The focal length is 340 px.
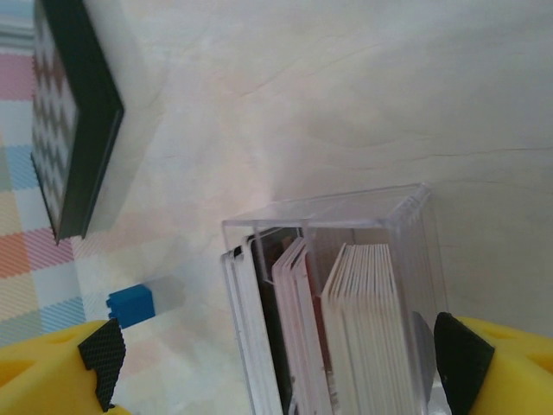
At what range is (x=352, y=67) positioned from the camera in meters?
0.144

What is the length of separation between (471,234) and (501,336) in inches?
2.09

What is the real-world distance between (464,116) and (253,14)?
124 mm

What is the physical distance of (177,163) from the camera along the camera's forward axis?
0.279m

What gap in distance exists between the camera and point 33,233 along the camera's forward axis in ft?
2.330

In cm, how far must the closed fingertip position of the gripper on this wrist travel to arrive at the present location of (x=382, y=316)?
3.0

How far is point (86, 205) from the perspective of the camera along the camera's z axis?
0.496 metres

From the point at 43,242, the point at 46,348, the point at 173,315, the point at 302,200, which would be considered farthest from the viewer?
the point at 43,242

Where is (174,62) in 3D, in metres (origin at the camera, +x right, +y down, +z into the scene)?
(-0.073, -0.109, 0.251)

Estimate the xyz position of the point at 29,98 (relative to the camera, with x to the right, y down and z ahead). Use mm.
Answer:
(-490, -222, 679)

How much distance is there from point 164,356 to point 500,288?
0.377 meters

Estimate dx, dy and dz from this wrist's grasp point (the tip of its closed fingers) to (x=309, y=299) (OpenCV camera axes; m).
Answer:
(0.011, -0.004, 0.022)

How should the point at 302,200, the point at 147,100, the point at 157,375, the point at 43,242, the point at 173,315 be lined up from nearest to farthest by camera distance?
the point at 302,200 < the point at 147,100 < the point at 173,315 < the point at 157,375 < the point at 43,242

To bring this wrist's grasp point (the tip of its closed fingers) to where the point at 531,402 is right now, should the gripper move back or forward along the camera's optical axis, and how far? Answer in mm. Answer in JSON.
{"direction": "back", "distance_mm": 34}

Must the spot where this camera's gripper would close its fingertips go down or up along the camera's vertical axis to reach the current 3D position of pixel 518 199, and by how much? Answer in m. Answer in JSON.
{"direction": "up", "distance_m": 0.038}

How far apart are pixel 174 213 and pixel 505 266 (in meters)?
0.250

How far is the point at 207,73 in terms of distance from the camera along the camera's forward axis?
0.223 m

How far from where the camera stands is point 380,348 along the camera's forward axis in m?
0.098

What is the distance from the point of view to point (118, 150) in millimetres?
380

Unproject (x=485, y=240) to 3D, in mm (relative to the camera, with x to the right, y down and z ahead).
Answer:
(74, 11, 118)

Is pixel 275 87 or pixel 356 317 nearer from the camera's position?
pixel 356 317

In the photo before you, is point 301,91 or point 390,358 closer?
point 390,358

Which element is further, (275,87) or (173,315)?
(173,315)

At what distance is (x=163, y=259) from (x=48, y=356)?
0.279 metres

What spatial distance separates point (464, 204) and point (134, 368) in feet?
1.767

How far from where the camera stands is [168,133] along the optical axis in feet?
0.926

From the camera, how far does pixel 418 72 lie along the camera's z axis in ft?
0.407
